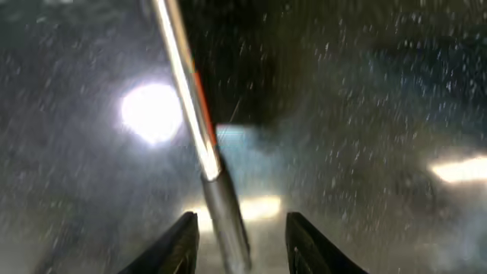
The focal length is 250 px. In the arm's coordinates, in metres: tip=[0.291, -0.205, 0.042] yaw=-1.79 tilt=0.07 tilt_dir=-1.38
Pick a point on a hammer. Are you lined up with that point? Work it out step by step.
Hammer: at (199, 137)
Going straight down, the gripper lands at: (239, 166)
Gap right in the picture ~ -0.019 m
Gap up in the picture ~ 0.018 m
Picture right, in the arm's axes = (cos(yaw), sin(yaw)) = (cos(-1.79), sin(-1.79)) = (-0.217, -0.976)
Picture up, in the arm's axes = (-sin(yaw), cos(yaw)) = (0.976, -0.217)
Move = gap right * picture right + gap up * picture up = -0.019 * (-0.217, -0.976) + 0.018 * (0.976, -0.217) = (0.022, 0.015) m
New position = tip + move = (0.291, -0.205) + (0.022, 0.015) = (0.313, -0.190) m
Distance to move = sqrt(0.022**2 + 0.015**2) = 0.027 m
Lined up (within 0.02 m)? 0.027 >= 0.02, so no
